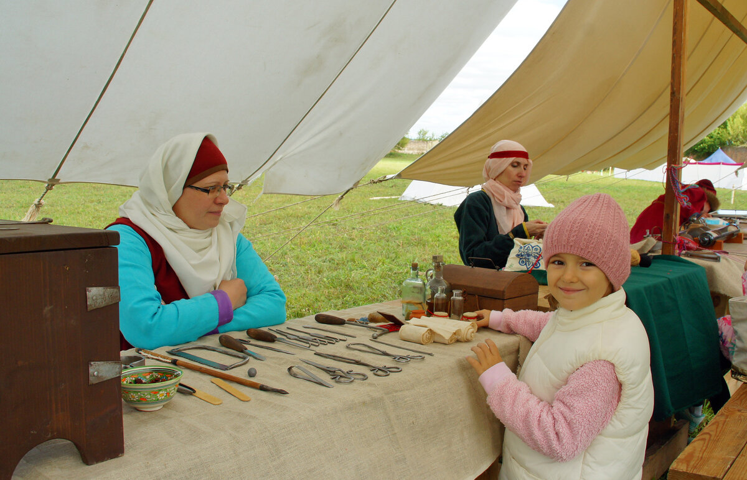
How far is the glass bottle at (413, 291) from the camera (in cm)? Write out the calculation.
Opposite edges: (415, 262), (406, 320)
Actual size parallel to the image plane ≈ 21.9 cm
Size in the image = sqrt((415 - 406)^2 + (320 - 262)^2) = 59 px
Focal length ≈ 560 px
Distance from the camera = focal length * actual size / size in the image = 560 * 21.9 / 59 = 207.9 cm
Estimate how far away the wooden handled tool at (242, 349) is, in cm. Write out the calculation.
Opposite edges: (219, 337), (264, 360)
Actual size parallel to the image plane ≈ 14.7 cm
Size in the image = sqrt((264 - 219)^2 + (360 - 337)^2) = 51 px
Distance from the camera = focal length * actual size / size in the image = 560 * 14.7 / 51 = 161.4 cm
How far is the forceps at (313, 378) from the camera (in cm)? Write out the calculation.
Opposite edges: (288, 372), (332, 385)
Actual size parallel to the image plane ≈ 11.5 cm
Size in the image = sqrt((332 - 288)^2 + (385 - 372)^2) = 46 px
Distance from the camera = focal length * actual size / size in the image = 560 * 11.5 / 46 = 140.0 cm
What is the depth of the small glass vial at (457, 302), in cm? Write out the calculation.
Opposite edges: (457, 289), (456, 319)
Actual size parallel to the image plane ≈ 10.9 cm
Size in the image = sqrt((457 - 456)^2 + (319 - 289)^2) = 30 px
Distance from the camera = focal length * actual size / size in the image = 560 * 10.9 / 30 = 203.5 cm
